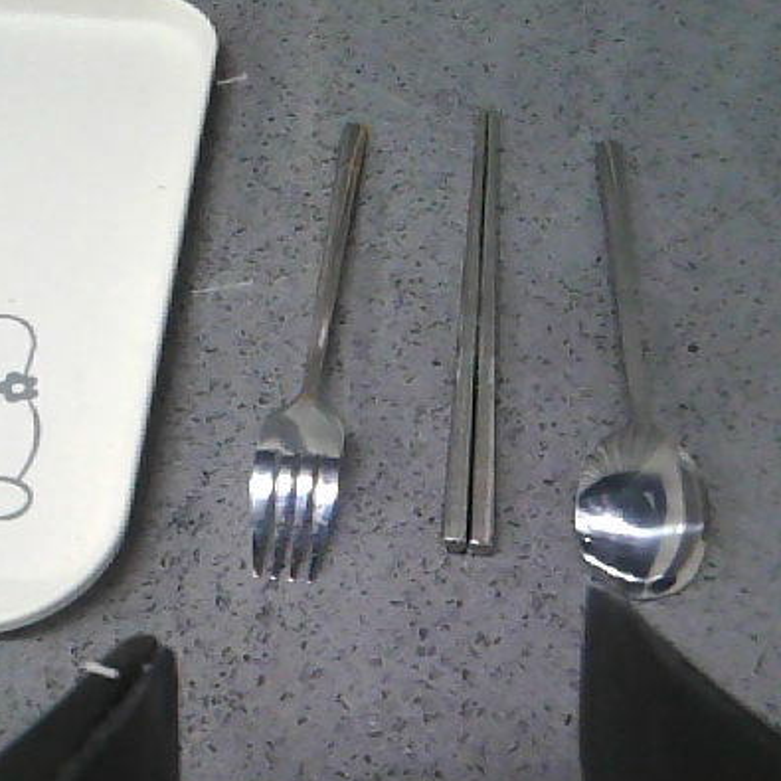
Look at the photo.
If you stood in front of the camera, facing it, which way, right or left, would you turn your head to look straight at the steel spoon located at column 639, row 509?
(1) right
(2) left
2
Someone behind the camera is looking at the steel spoon located at column 639, row 509. Which way should they turn their head to see the steel fork located at column 313, row 378, right or left?
(1) left
(2) right
1
If a horizontal line swept down the image from its top edge, which would it touch first, the steel fork located at column 313, row 378 or the steel spoon located at column 639, row 509?
(1) the steel fork
(2) the steel spoon
1
